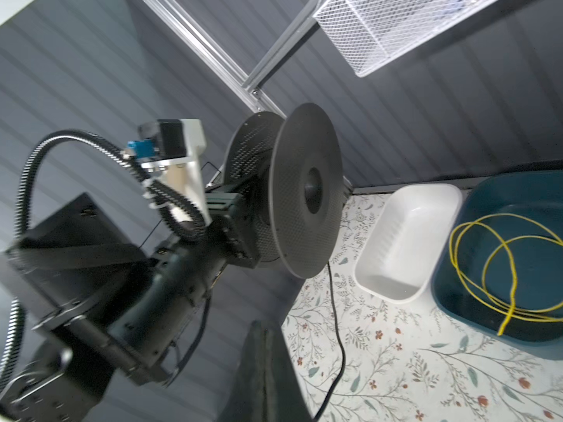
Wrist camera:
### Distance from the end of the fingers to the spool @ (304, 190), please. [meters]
0.217 m.

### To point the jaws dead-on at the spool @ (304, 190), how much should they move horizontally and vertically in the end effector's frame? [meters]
Right 0.047 m and down 0.051 m.

